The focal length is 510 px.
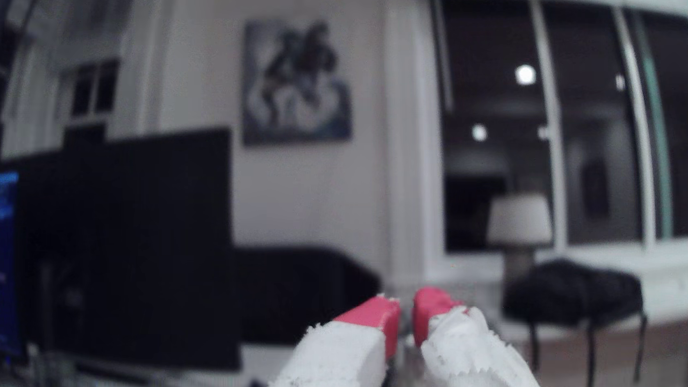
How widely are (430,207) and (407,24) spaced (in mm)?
572

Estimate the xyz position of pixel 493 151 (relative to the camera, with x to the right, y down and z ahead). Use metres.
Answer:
(0.440, -0.125, 1.445)

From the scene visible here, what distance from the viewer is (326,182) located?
1478 mm

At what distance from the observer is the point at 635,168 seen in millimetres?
1396

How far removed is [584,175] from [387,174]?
0.615 m

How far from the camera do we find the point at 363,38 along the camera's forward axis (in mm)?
1501

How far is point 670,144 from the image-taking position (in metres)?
1.378

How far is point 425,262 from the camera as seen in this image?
143.3 centimetres

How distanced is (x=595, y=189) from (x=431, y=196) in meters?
0.527

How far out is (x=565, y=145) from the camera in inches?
56.20

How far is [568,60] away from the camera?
1445 millimetres

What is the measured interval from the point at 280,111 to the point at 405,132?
380 millimetres

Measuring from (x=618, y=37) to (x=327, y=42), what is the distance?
0.998 m

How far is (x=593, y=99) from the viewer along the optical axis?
4.683 ft

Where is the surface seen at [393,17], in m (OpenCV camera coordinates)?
(0.149, -0.552, 1.497)

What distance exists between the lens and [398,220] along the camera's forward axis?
1449mm

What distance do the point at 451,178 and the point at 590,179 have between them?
1.481 feet

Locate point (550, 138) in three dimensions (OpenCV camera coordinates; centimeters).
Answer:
(62.7, -17.0, 143.4)
